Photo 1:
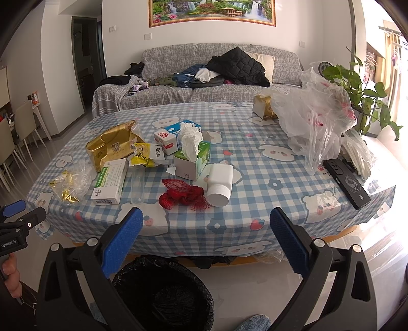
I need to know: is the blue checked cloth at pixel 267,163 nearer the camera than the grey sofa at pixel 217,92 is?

yes

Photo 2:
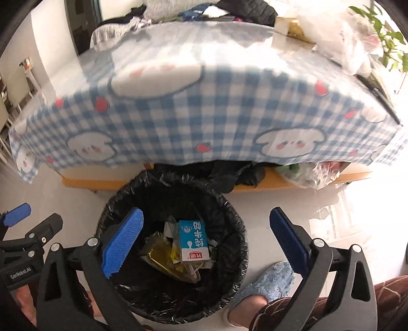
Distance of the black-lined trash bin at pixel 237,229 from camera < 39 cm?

yes

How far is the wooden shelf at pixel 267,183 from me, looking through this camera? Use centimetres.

38.9 cm

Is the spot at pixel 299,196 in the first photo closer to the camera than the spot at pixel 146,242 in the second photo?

yes

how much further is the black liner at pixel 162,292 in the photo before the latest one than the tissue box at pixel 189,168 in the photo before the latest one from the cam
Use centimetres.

13.4 cm

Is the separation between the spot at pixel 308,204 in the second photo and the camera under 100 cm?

yes

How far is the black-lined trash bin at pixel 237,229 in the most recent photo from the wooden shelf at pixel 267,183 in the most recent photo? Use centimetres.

19.2 cm

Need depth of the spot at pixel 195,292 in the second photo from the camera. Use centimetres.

25.3 cm

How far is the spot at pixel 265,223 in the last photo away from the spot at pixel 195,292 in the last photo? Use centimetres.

33.1 cm

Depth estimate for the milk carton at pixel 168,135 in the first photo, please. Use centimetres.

36.0 cm

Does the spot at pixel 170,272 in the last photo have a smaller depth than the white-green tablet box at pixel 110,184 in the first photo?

no

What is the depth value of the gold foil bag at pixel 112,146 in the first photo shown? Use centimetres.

35.3 cm

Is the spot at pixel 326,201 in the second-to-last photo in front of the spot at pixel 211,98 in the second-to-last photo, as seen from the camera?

yes

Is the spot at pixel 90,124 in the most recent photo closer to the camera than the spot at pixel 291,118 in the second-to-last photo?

yes

